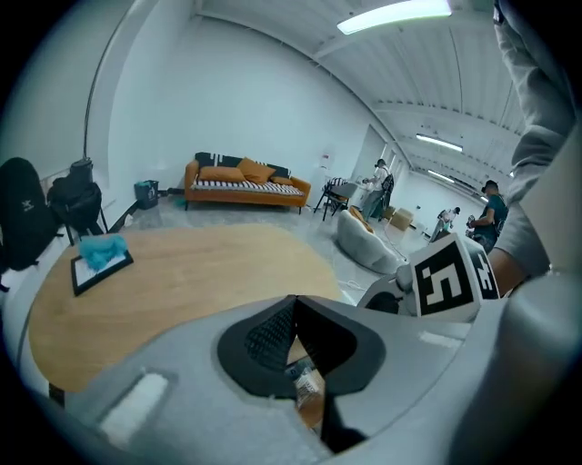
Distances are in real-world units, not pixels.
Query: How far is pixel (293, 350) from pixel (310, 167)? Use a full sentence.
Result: Pixel (310, 167) lies at a distance from pixel (293, 350) of about 2.90m.
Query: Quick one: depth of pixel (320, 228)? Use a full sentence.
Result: Pixel (320, 228) sits 2.13m from the camera.
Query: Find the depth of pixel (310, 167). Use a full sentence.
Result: The camera is separated from pixel (310, 167) by 2.69m.
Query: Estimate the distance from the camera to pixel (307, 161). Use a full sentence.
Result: The camera sees pixel (307, 161) at a depth of 2.58m.
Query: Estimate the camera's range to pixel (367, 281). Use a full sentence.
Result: From the viewpoint of this photo, pixel (367, 281) is 1.28m away.
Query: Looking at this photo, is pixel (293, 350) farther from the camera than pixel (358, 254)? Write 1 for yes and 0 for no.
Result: 0
